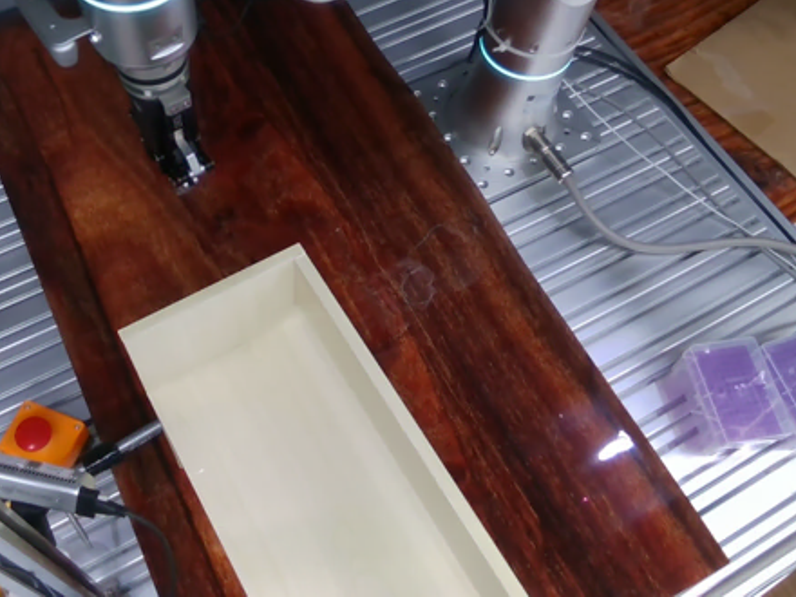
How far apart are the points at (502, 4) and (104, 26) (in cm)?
52.8
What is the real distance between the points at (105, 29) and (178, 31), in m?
0.062
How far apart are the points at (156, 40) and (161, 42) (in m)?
0.006
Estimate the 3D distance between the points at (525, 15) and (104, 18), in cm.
53.1
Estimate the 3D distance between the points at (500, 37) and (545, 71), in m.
0.076
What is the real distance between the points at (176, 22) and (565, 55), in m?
0.554
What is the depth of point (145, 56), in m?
0.734
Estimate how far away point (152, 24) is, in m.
0.705
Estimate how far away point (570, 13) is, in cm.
98.5
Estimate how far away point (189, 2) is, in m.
0.729
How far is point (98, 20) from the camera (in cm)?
70.5
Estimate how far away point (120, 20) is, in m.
0.705
